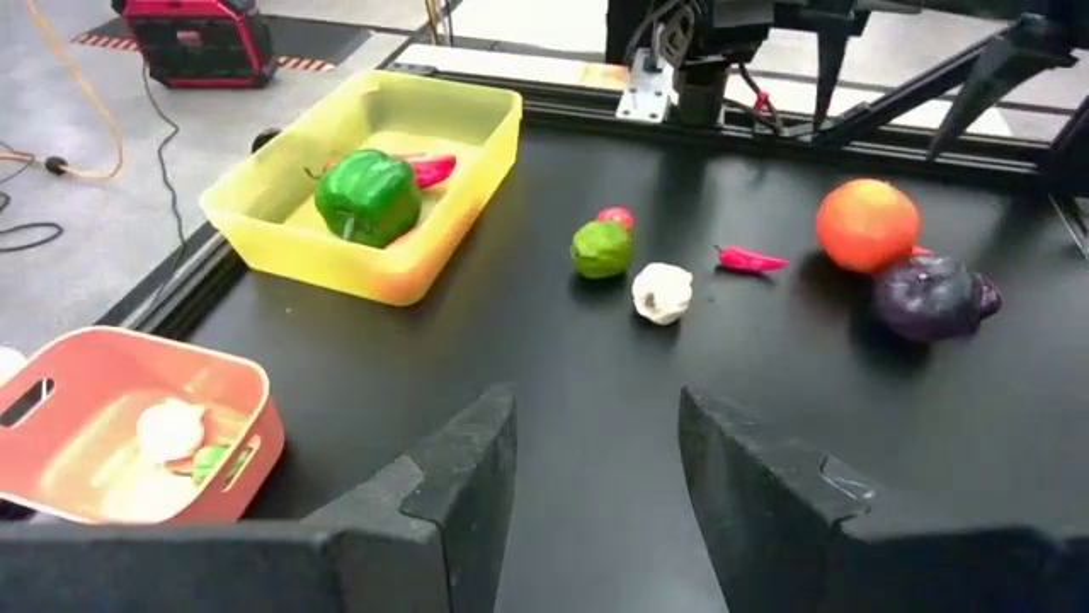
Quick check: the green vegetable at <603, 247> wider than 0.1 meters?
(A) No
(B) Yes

(A) No

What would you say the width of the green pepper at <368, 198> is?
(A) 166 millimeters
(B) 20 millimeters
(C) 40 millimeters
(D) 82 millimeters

(D) 82 millimeters

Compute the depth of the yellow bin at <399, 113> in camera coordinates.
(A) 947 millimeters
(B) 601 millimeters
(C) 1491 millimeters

(B) 601 millimeters

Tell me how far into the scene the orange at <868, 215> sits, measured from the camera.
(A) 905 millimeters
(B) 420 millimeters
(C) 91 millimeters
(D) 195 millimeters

(B) 420 millimeters

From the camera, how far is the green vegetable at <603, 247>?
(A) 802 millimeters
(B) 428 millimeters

(B) 428 millimeters

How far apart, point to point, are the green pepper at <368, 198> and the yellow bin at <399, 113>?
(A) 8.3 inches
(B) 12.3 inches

(A) 8.3 inches

